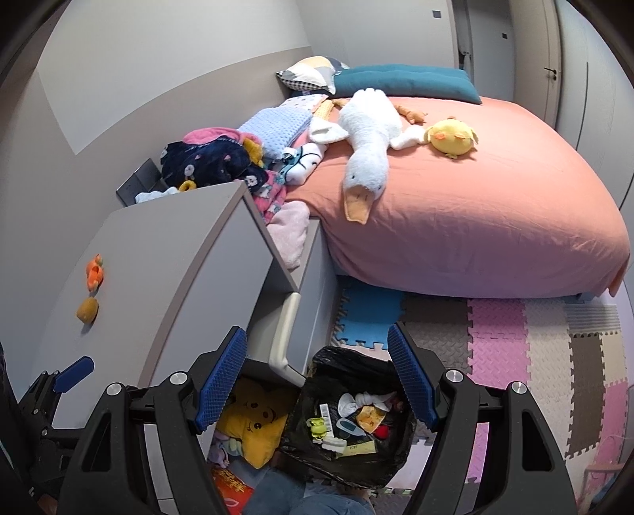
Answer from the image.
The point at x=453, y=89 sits 115.8 centimeters from the camera.
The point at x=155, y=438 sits 18.0 centimeters from the camera.
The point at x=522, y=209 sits 56.3 centimeters from the camera.
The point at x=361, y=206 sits 66.1 centimeters from the camera.
